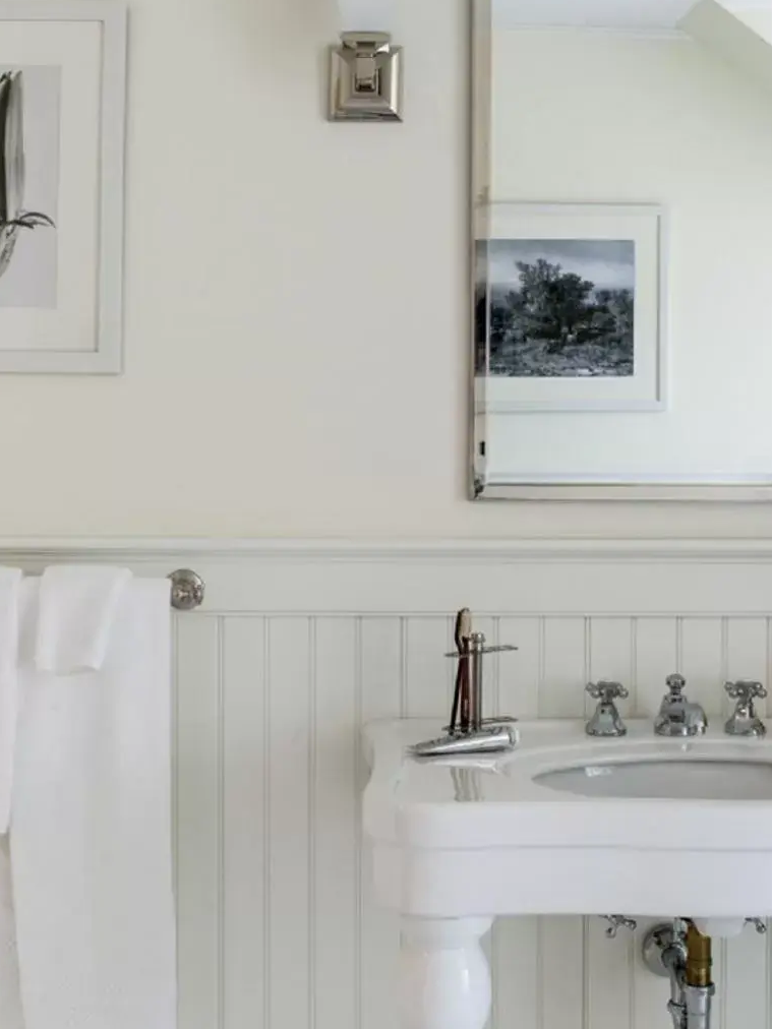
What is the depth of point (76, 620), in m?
1.77
